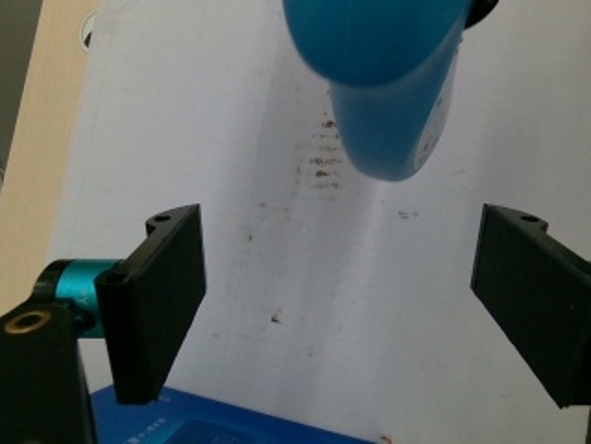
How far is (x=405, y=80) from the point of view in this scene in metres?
0.104

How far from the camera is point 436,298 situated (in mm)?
330

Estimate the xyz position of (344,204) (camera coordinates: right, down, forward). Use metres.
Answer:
(0.043, -0.015, 0.351)

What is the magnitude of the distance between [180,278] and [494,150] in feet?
1.039

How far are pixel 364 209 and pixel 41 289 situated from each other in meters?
0.292

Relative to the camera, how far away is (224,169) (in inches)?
14.77

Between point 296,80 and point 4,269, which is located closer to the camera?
point 296,80

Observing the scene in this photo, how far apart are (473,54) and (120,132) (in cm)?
33.8

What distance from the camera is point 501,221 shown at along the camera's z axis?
0.096 m

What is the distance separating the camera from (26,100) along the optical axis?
0.451 meters

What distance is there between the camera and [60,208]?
0.405 m

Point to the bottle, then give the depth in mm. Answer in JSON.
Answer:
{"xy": [388, 84], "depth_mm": 104}

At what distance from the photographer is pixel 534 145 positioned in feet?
1.071

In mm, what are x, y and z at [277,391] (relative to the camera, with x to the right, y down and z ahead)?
(-15, 146, 346)

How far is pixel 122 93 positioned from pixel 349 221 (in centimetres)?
26.1

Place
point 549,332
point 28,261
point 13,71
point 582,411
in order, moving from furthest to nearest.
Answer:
point 13,71, point 28,261, point 582,411, point 549,332

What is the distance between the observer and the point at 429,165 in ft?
1.119

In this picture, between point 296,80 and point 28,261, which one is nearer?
point 296,80
